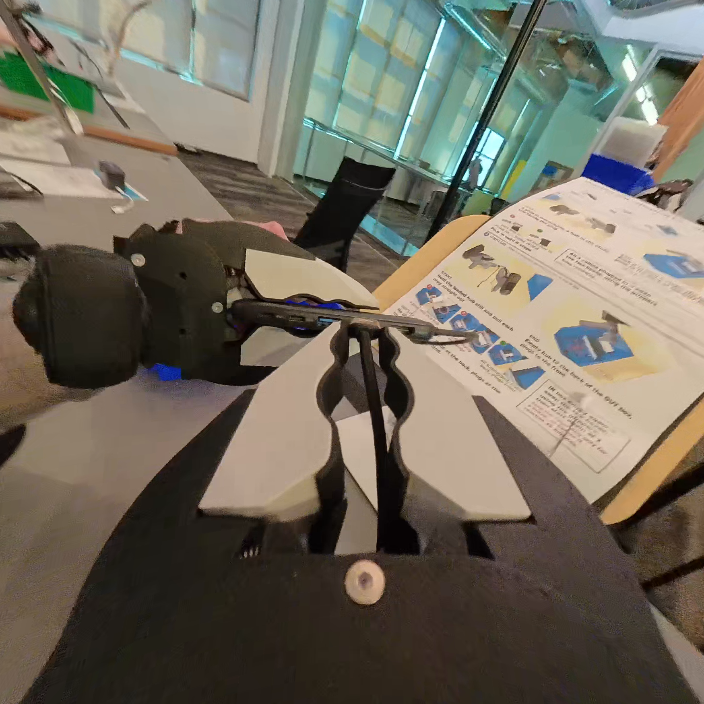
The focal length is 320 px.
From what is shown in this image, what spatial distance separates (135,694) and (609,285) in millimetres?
445

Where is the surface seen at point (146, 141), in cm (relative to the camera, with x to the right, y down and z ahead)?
(-89.0, -91.2, 148.1)

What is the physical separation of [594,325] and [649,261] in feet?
0.387

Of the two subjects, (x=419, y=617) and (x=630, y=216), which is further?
(x=630, y=216)

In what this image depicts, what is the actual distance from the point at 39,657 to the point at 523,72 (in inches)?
260.46

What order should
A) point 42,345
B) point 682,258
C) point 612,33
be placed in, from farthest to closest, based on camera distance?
point 612,33 > point 682,258 > point 42,345

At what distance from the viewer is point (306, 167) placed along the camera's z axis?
16.699ft

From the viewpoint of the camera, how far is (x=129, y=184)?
1114 mm

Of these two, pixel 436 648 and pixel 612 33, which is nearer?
pixel 436 648

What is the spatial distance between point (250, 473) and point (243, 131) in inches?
224.73

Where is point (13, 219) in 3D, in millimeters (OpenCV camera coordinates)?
(-725, -281, 736)

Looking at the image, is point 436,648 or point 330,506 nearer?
point 436,648

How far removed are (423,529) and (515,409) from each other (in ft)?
0.901

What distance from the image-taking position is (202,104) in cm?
421.7

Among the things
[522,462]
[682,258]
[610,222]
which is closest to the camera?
[522,462]

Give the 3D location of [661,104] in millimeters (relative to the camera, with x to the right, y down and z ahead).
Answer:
(3433, -2717, 3528)

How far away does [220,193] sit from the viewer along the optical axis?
3.524 m

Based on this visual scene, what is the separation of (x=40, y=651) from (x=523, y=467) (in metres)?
0.355

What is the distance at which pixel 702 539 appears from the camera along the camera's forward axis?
5.312ft

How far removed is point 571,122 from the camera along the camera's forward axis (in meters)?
4.752

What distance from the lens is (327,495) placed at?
7.3 cm

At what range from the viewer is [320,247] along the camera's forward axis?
4.835ft

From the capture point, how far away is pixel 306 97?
4.468 m
